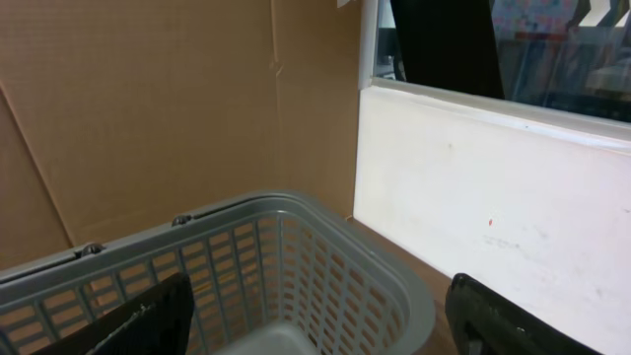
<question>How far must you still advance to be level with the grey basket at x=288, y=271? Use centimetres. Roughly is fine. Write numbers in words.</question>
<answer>thirty-one centimetres</answer>
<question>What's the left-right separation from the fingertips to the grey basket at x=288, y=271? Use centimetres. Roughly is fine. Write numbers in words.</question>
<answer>five centimetres to the left</answer>
